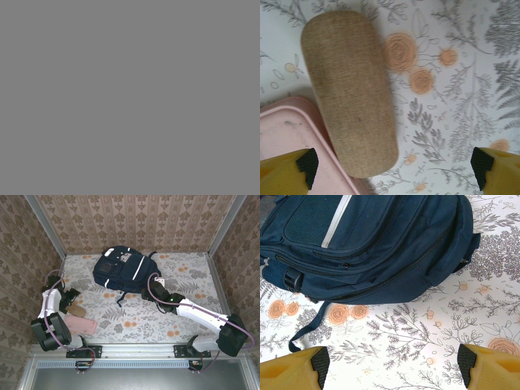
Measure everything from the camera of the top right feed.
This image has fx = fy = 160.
> Along whichever side is longest, how long is the tan case at x=347, y=93 in millimeters? A rough figure will do.
Best guess, 156 mm.
> Could you tell me the width of the tan case at x=347, y=93 in millimeters? A rough figure will do.
About 61 mm across.
> Compute the depth of the tan case at x=347, y=93 in camera coordinates. Measure in millimeters. A rough figure will do.
It's about 124 mm away.
> Estimate, in the real 3D scene, the distance from the pink box at x=284, y=142 to the tan case at x=347, y=93. Measure in millimeters. A rough figure will do.
It's about 72 mm.
> Depth reading at the pink box at x=284, y=142 in millimeters? A rough figure will do.
Roughly 135 mm.
